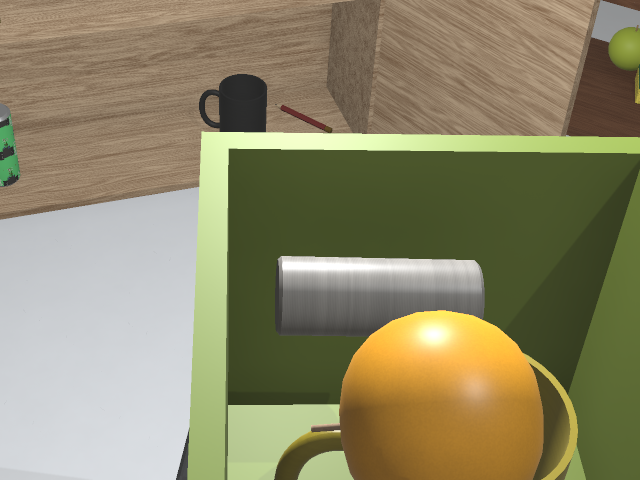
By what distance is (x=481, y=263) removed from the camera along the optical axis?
1.693ft

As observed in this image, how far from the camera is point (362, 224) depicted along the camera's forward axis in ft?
1.627

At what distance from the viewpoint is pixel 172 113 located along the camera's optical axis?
6.460 ft

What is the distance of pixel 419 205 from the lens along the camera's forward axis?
1.607 feet

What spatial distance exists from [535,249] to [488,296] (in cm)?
3.5

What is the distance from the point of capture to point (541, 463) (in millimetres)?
481

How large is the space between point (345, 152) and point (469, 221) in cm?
7.0

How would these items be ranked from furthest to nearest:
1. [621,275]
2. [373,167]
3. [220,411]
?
[621,275], [373,167], [220,411]

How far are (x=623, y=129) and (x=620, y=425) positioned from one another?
118.1 centimetres

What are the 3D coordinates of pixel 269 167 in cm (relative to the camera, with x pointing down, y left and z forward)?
(-3.1, 2.1, 47.1)

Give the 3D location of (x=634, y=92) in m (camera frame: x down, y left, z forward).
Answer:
(-0.224, -0.477, 1.692)

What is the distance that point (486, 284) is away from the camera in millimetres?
526

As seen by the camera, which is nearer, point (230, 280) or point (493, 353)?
point (493, 353)

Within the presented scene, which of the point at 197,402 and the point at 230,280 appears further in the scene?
the point at 230,280

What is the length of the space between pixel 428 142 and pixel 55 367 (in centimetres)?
116.6

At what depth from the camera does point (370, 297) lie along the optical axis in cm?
45.1

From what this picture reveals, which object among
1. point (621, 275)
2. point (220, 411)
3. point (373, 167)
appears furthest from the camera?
point (621, 275)

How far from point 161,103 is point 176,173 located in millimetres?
179

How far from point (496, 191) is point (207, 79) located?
152.1 centimetres

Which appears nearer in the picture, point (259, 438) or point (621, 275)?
point (621, 275)

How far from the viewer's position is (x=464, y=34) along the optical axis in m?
1.618

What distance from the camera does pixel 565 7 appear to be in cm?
145.7

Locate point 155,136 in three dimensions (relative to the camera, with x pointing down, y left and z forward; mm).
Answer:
(-178, 283, 1918)
